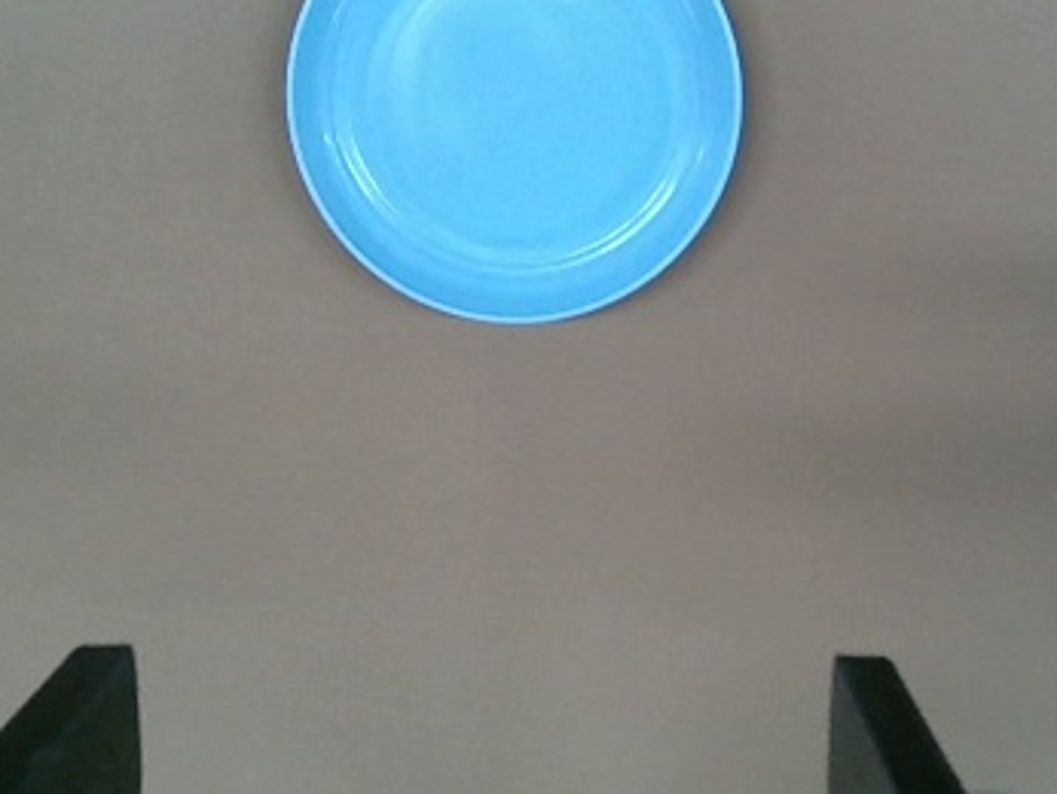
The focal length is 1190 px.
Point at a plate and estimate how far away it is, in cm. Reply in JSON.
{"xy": [514, 71], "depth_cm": 53.5}
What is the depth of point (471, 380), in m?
0.573
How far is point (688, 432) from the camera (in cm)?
57.5
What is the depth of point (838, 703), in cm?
14.0
